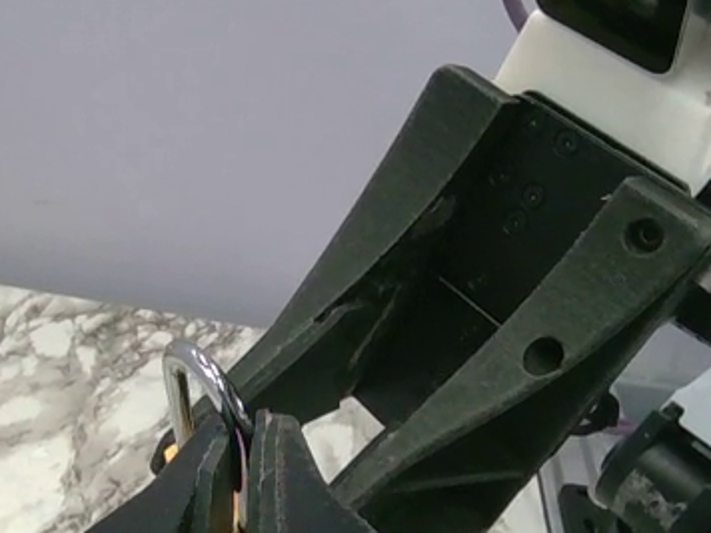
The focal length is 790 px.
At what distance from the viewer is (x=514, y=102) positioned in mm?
196

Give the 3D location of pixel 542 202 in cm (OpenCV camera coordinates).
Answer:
(4.6, -1.5, 20.0)

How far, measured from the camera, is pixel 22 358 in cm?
65.6

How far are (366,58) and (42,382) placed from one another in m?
0.386

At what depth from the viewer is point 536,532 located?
0.584 meters

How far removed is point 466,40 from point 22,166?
16.78 inches

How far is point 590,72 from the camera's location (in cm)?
20.0

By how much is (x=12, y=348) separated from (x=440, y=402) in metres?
0.589

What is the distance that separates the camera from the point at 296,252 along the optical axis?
0.772 m

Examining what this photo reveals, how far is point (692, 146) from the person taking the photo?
0.191 meters

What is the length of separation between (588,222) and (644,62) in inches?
1.51

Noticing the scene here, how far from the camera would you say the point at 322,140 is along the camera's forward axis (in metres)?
0.716

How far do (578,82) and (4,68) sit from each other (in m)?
0.633

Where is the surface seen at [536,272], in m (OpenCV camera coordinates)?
(0.045, 0.002, 0.203)

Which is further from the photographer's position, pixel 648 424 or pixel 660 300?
pixel 648 424

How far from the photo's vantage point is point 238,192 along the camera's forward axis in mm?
743

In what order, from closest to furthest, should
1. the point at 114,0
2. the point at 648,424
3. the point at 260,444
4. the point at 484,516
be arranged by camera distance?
the point at 260,444
the point at 484,516
the point at 648,424
the point at 114,0

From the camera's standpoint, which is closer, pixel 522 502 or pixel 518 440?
pixel 518 440

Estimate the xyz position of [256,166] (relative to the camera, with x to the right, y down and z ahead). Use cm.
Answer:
(-9.2, -9.1, 73.0)

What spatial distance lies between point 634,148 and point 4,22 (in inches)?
25.01

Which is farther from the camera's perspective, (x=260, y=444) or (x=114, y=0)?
(x=114, y=0)

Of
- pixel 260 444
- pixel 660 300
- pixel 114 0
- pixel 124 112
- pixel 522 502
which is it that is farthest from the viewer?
pixel 124 112

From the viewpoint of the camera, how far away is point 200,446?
0.119 m
